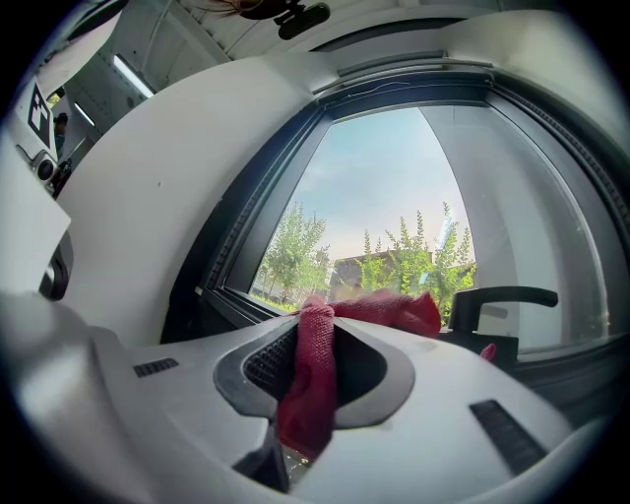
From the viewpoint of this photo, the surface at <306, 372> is 2.9 in away.
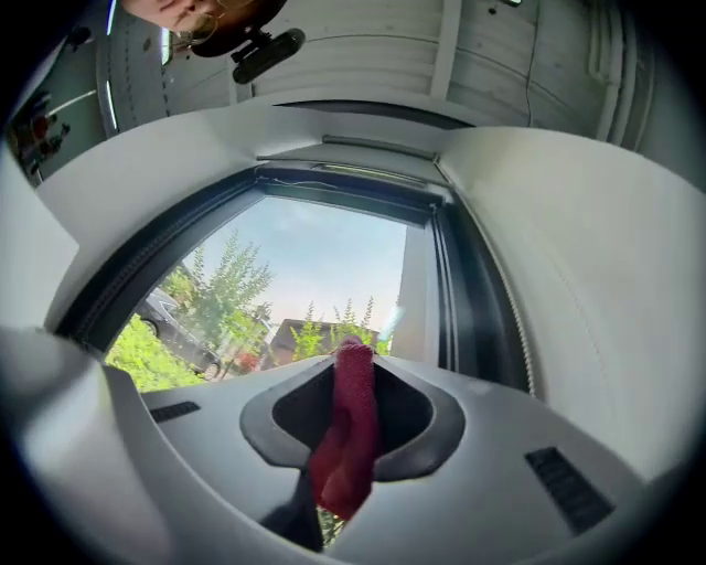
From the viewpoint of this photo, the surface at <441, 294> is 10.4 in away.
